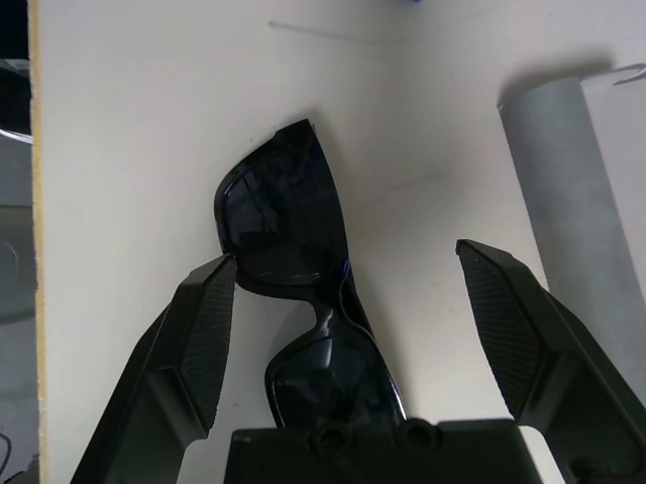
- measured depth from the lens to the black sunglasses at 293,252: 16.7 centimetres
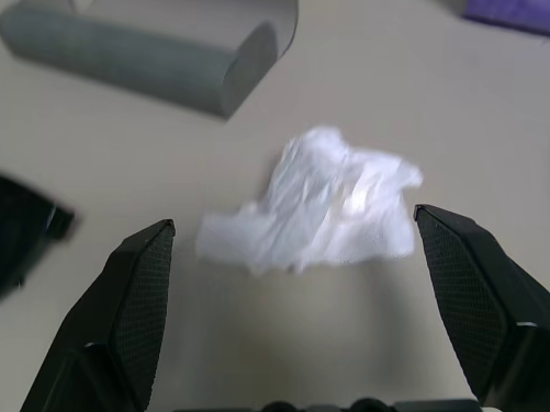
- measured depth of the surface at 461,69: 25.6 centimetres
